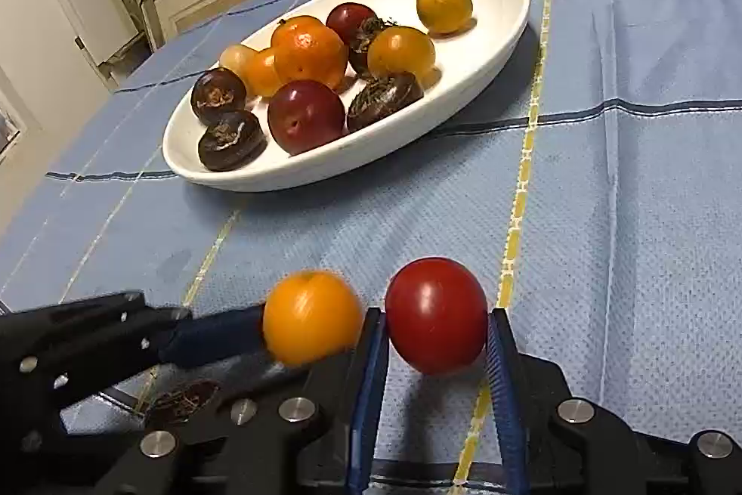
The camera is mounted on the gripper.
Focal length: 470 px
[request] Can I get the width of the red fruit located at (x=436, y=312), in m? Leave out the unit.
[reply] 0.026
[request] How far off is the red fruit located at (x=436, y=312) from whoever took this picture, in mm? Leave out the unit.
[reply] 114
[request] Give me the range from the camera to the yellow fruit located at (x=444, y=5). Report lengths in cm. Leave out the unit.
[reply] 28.0
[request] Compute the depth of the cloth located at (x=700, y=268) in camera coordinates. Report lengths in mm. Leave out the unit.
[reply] 142
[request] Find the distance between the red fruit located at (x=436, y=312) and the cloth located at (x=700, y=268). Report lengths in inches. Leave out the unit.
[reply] 3.8
